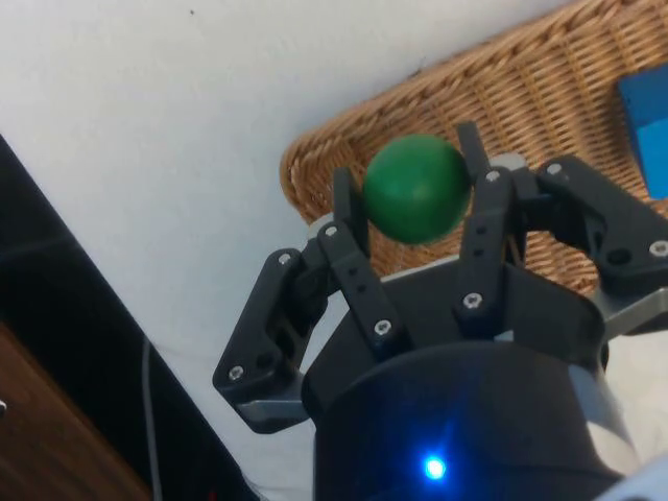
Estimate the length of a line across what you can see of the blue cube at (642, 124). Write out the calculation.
Real size ≈ 5.8 cm
Edges: (642, 71), (642, 176)
Size in the image = 176 - 71 = 105 px
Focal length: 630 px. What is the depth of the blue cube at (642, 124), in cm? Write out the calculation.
Distance = focal length × real size / size in the image = 630 × 5.8 / 105 = 34.8 cm
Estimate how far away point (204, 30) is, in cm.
38.6
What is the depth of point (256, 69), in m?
0.398
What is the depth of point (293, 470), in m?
0.737
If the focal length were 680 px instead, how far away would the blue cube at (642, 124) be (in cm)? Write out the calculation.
Distance = focal length × real size / size in the image = 680 × 5.8 / 105 = 37.6 cm
